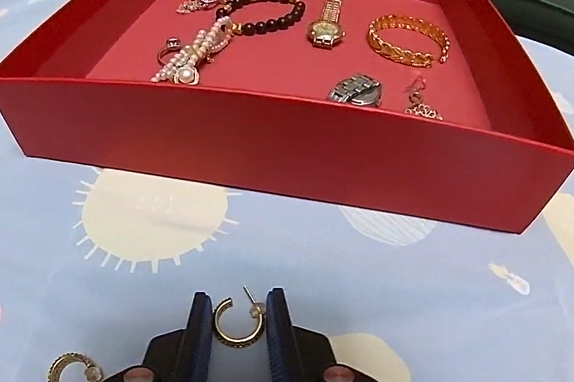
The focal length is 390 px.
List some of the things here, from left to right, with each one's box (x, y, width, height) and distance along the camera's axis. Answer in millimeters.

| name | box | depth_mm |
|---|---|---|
| pearl bracelet | [151, 16, 83, 70] | 198 |
| amber bangle bracelet | [367, 15, 83, 53] | 210 |

